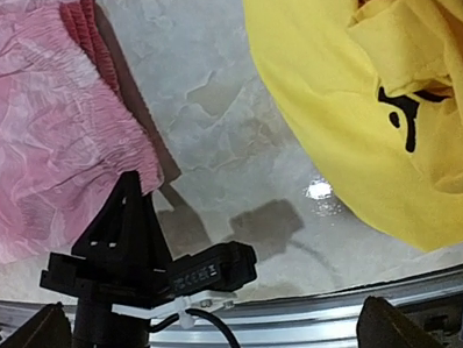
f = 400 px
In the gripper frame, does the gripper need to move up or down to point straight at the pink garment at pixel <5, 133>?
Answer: down
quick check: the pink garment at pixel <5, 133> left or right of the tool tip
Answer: left
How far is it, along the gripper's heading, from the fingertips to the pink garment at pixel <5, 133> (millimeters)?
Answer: 250mm
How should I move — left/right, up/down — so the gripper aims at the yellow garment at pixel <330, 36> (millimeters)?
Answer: right by 46mm, up by 56mm
